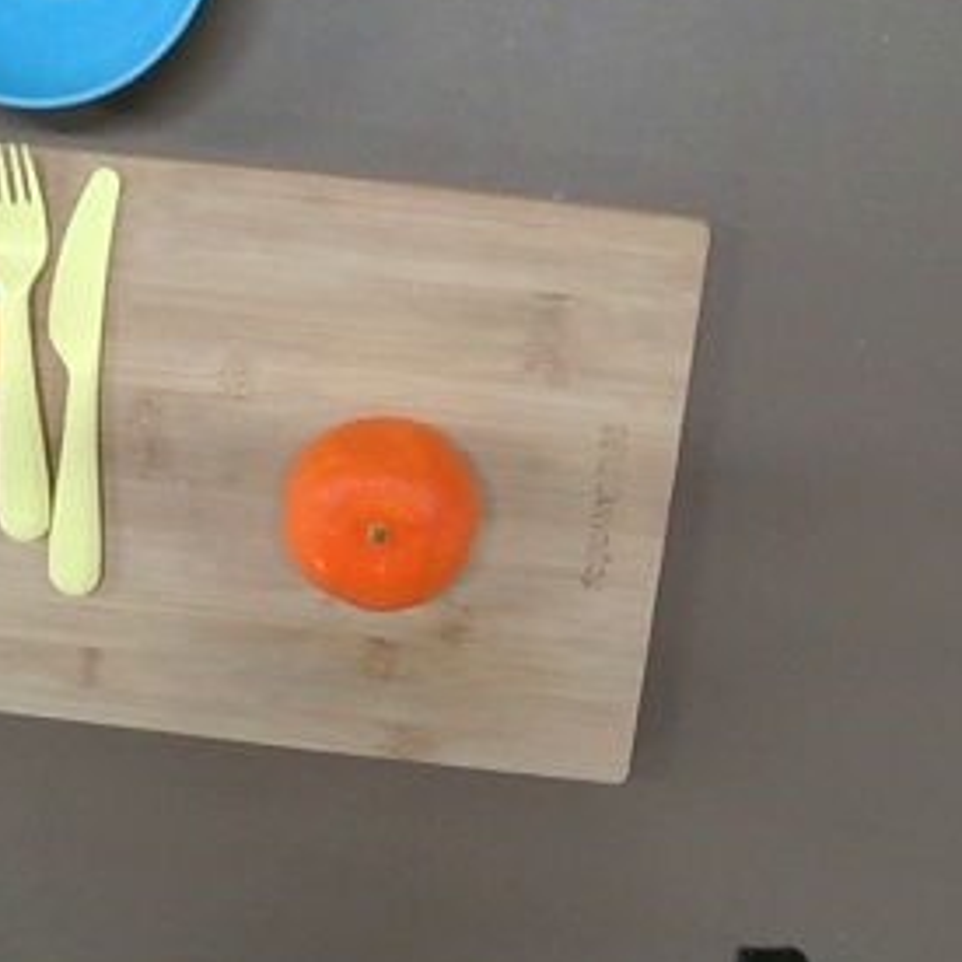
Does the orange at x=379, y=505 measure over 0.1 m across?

No

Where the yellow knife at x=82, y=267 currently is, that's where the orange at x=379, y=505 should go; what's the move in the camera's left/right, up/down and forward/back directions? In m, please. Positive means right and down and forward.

-0.118, -0.092, 0.044

